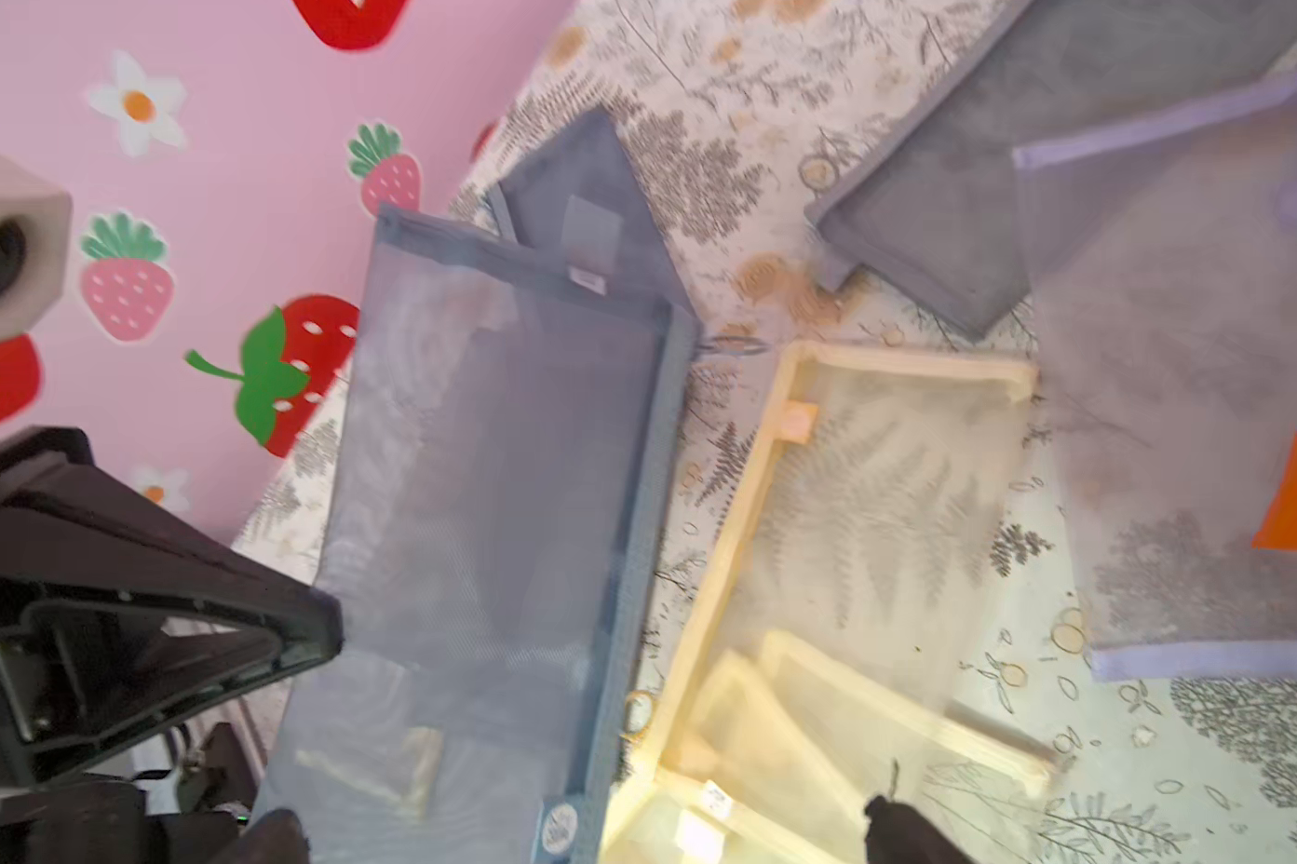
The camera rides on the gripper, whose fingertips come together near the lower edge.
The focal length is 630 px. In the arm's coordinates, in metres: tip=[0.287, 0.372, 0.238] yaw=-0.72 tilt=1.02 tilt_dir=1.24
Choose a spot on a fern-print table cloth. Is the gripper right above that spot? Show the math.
Fern-print table cloth: at (1262, 858)
Where the gripper would land: (857, 831)
Error right in the picture ~ 0.124 m
Error up in the picture ~ -0.005 m
Picture right, in the arm's axes = (cos(yaw), sin(yaw)) = (cos(-0.72), sin(-0.72)) = (0.752, -0.659)
Picture up, in the arm's axes = (-sin(yaw), cos(yaw)) = (0.659, 0.752)
Move = error right * picture right + error up * picture up = 0.124 * (0.752, -0.659) + (-0.005) * (0.659, 0.752) = (0.090, -0.085) m
Target = tip + move = (0.287, 0.372) + (0.090, -0.085) = (0.377, 0.287) m
Length of the move = sqrt(0.090**2 + (-0.085)**2) = 0.124 m
Lined up (within 0.02 m)? 0.124 >= 0.02, so no
